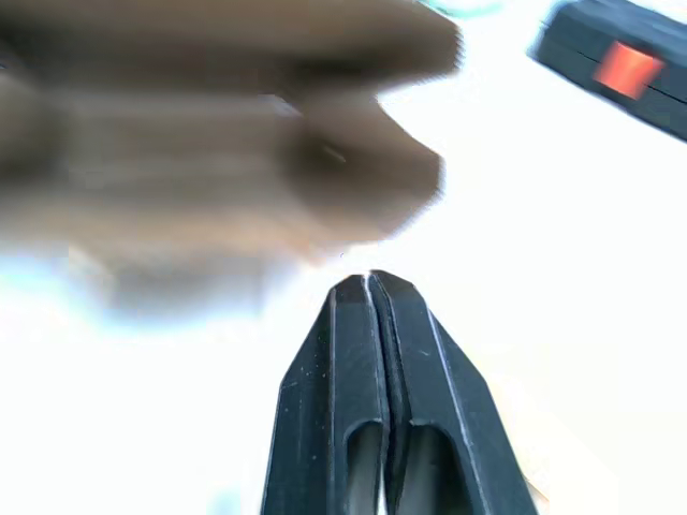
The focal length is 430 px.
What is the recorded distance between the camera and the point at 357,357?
0.064 m

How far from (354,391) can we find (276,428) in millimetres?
12

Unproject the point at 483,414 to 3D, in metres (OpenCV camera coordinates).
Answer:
(0.020, 0.022, 0.059)

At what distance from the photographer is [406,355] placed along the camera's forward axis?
63mm

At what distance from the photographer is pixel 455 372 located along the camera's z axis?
0.207 ft

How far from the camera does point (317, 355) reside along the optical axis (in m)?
0.068

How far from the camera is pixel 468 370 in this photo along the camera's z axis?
0.065 metres

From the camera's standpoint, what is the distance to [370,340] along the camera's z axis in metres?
0.066

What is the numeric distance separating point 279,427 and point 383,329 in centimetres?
2.1

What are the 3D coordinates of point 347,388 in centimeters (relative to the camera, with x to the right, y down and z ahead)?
(0.1, 1.9, 6.0)

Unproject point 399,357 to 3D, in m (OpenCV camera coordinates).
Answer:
(0.009, 0.015, 0.063)

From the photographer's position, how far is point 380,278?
0.270ft

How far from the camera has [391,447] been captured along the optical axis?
0.061m

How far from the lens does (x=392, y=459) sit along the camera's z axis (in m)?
0.061
